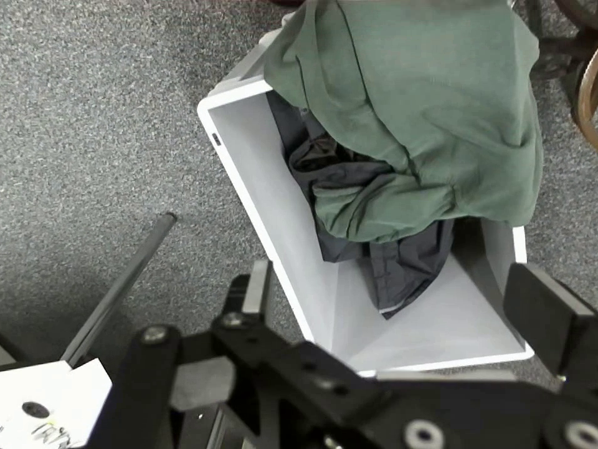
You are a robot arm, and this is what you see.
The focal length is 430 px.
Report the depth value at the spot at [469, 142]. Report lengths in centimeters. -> 59.7
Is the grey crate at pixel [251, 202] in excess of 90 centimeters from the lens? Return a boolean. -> False
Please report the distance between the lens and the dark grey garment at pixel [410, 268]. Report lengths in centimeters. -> 93.0
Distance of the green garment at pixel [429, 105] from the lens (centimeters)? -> 54.3
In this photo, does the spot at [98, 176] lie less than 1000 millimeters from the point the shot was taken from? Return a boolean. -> False
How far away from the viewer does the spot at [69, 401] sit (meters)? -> 1.050
